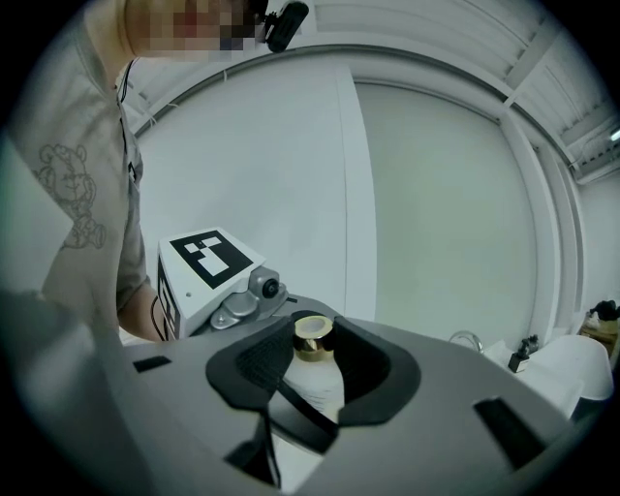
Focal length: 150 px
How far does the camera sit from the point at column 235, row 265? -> Approximately 4.8 inches
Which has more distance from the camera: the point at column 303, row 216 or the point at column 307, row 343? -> The point at column 303, row 216
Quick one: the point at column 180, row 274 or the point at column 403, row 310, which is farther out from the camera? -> The point at column 403, row 310
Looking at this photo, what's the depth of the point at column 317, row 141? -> Approximately 19.4 inches
